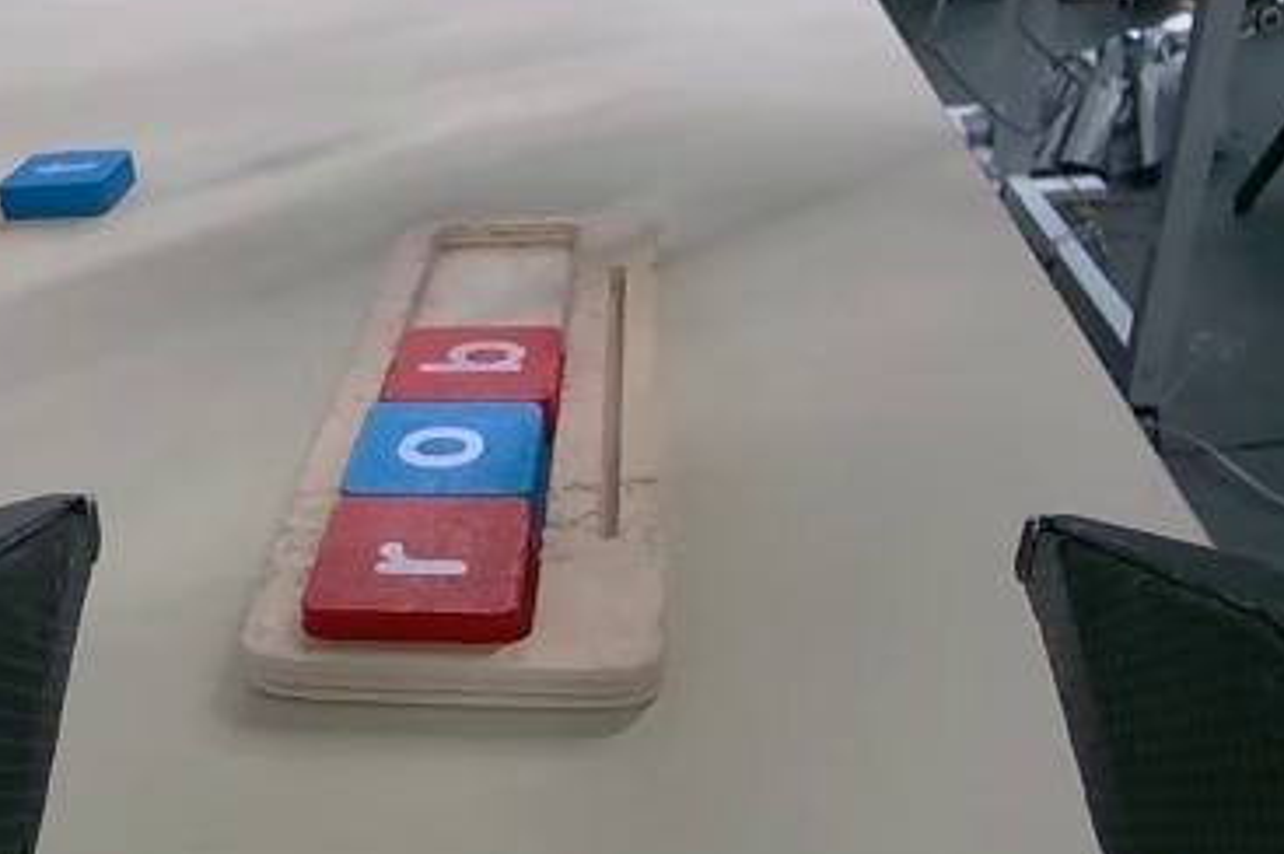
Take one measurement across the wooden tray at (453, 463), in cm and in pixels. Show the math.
True size ≈ 6.2 cm
Edge pixels: (306, 463), (659, 463)
Size in the image = 659 - 306 = 353 px
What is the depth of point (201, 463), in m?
0.26
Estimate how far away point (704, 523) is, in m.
0.23
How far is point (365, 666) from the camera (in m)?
0.20
